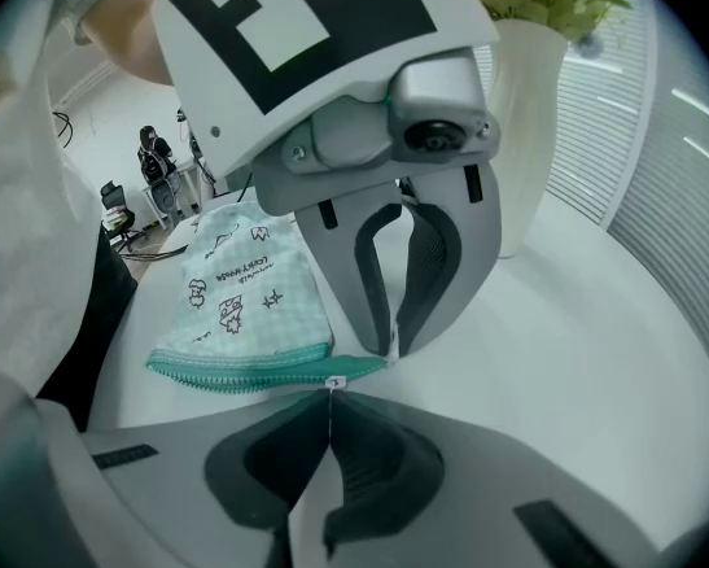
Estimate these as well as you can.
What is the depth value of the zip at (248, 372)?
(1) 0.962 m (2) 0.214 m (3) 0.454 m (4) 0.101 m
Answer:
(4)
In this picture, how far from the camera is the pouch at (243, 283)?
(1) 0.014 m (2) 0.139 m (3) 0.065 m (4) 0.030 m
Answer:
(2)
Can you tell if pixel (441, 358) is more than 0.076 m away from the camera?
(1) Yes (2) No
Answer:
(1)
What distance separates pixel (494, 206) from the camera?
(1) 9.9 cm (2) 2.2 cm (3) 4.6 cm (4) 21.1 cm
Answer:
(1)
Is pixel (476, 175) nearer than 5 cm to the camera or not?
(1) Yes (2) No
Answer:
(2)
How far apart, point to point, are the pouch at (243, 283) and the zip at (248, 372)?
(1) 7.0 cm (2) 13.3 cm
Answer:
(1)
